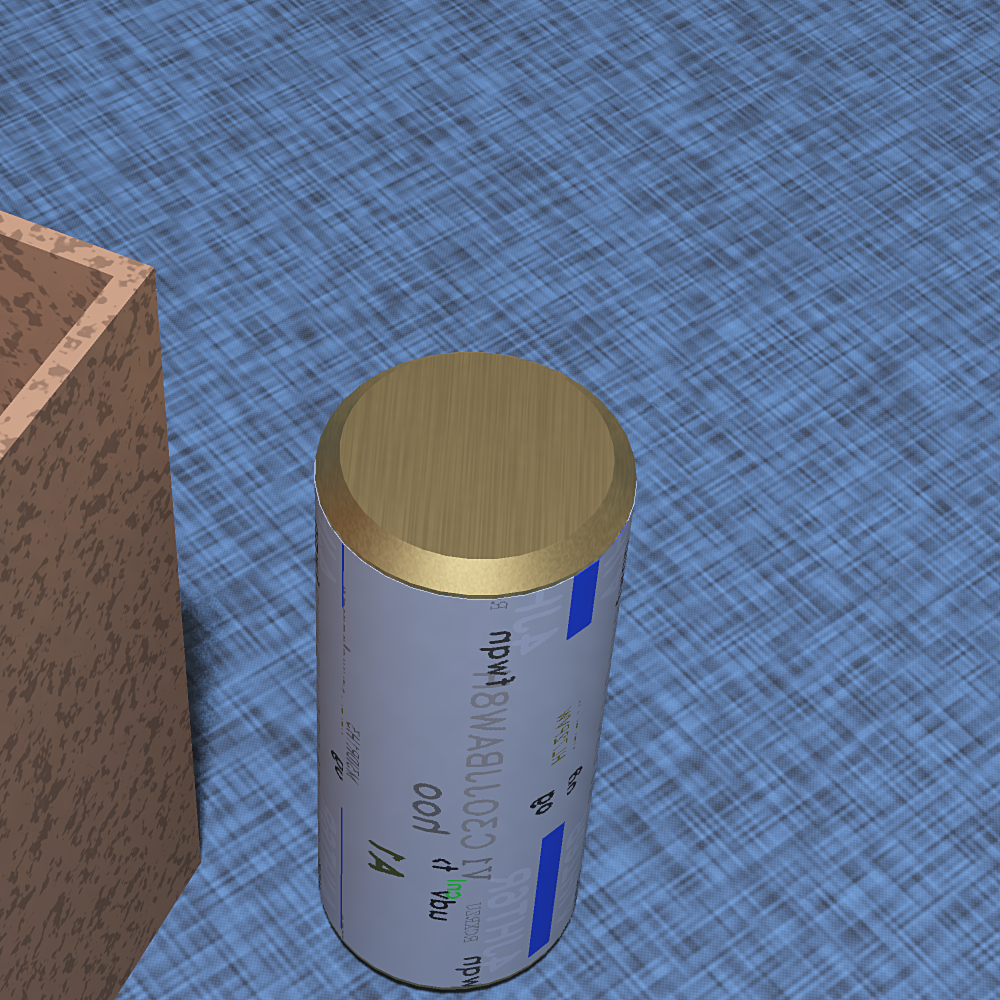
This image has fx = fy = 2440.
Along the optical axis, pixel (249, 534) is offset behind the can at (463, 658) by 16.1 centimeters.
Going straight from the can at (463, 658) to pixel (23, 676) covers 7.0 centimeters.
The camera is separated from pixel (459, 387) by 40.7 centimeters.
Measured in 3D, the distance from pixel (484, 731) to pixel (454, 936) is 6.8 centimeters.
Pixel (454, 936) and pixel (9, 610) differ in depth, and the closer of them is pixel (9, 610).
Looking through the camera, pixel (363, 664) is about 40.9 centimeters away.
Along the camera's viewing axis, pixel (23, 676) is 37.9 centimeters out.
